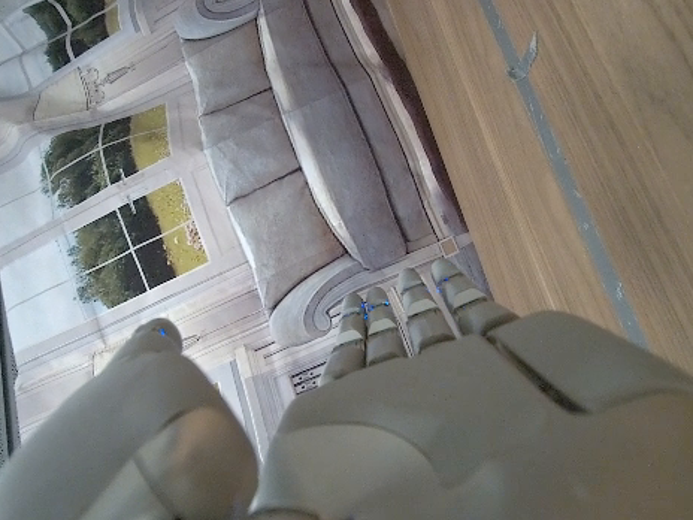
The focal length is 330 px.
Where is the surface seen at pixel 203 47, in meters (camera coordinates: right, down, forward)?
(-0.301, -0.410, 0.698)

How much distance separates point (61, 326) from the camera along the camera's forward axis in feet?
1.95

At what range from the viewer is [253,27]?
0.69m

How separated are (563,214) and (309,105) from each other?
1.522 feet

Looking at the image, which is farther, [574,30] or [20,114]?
[20,114]

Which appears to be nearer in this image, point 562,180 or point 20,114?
point 562,180

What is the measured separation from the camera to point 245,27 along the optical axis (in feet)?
2.28

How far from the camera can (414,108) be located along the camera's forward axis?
599 mm

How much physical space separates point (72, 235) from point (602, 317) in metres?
0.81

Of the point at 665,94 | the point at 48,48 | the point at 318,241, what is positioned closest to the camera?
the point at 665,94

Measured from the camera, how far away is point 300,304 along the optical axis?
558mm

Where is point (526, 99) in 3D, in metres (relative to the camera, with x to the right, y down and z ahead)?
(0.156, -0.128, 0.302)

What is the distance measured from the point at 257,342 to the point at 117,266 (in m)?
0.31

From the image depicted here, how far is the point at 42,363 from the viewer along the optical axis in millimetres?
592

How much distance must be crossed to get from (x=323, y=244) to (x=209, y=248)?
8.20 inches

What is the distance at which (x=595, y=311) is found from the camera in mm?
294

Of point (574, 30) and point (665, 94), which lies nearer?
point (665, 94)

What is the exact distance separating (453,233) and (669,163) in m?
0.37

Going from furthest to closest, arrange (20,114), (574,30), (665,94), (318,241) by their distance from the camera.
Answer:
(20,114)
(318,241)
(574,30)
(665,94)

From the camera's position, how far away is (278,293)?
0.57m

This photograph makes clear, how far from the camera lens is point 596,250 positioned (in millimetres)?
270

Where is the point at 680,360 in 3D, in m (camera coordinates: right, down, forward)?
(0.214, 0.060, 0.223)

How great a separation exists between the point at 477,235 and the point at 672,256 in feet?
1.05
